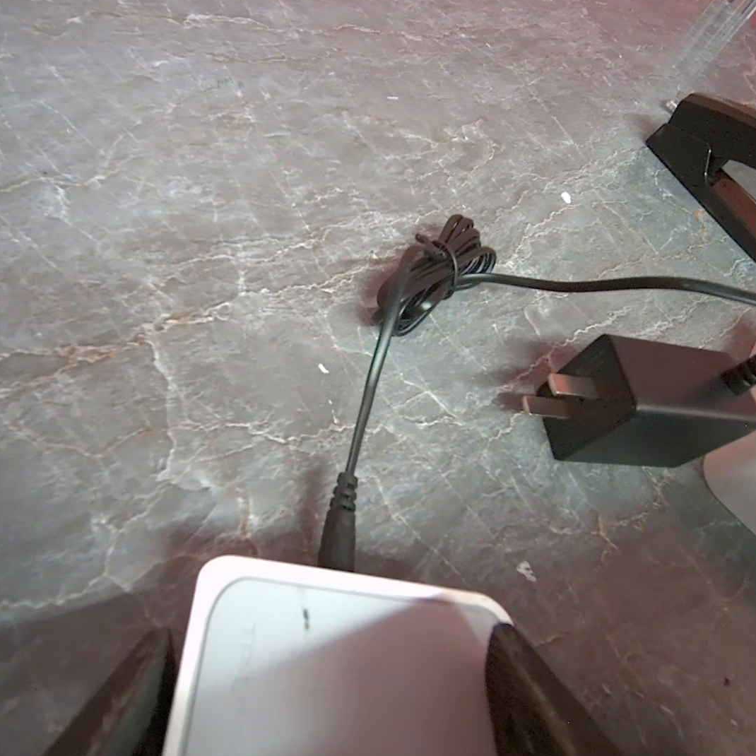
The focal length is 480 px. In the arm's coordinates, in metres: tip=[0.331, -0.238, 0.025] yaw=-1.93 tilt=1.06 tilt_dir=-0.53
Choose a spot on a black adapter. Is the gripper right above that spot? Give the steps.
Black adapter: at (640, 401)
Where the gripper would land: (327, 658)
Gap right in the image ≈ 0.083 m
Gap up in the image ≈ 0.058 m
Image right, in the arm's axes = (cos(yaw), sin(yaw)) = (cos(-1.93), sin(-1.93)) = (-0.352, -0.936)
Image up, in the arm's axes = (-sin(yaw), cos(yaw)) = (0.936, -0.352)
Move = gap right × image right + gap up × image up = 0.083 × (-0.352, -0.936) + 0.058 × (0.936, -0.352) = (0.025, -0.098) m
Goal = tip + move = (0.331, -0.238) + (0.025, -0.098) = (0.356, -0.336) m
Distance to move = √(0.025² + (-0.098)²) = 0.101 m
Lined up (within 0.02 m)? 0.101 ≥ 0.02, so no
